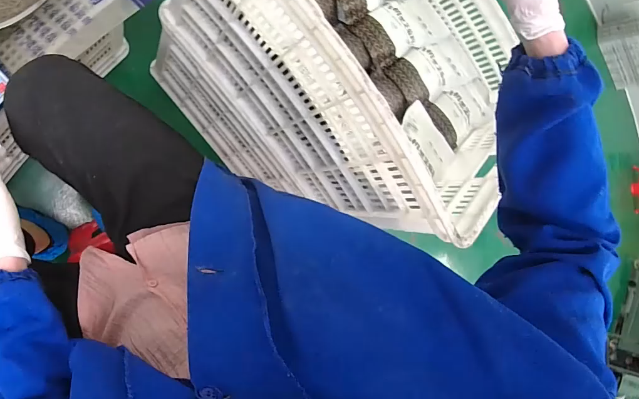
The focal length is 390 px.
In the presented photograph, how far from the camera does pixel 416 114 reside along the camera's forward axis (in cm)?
69.6

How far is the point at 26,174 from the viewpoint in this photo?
79.5cm

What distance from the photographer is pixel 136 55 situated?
3.106ft

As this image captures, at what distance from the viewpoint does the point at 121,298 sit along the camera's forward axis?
43.0 cm

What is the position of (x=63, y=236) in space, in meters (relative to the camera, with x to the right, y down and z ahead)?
(-0.650, 0.088, 0.824)

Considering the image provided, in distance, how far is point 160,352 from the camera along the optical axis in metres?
0.339

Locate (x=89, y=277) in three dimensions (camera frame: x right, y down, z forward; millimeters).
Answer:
(-298, 101, 432)

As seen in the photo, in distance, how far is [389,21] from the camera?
2.281ft

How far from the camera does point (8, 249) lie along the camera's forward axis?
317mm

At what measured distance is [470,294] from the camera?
0.276m

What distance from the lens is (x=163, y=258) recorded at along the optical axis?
0.402 m
